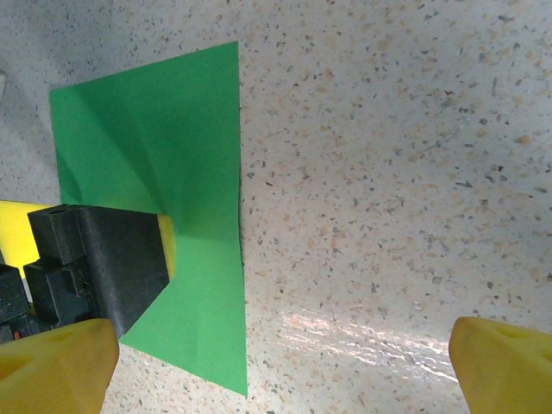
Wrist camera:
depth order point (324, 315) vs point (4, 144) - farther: point (4, 144)
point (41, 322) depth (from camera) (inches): 5
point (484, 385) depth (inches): 3
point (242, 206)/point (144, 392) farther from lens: point (144, 392)
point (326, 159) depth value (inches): 6
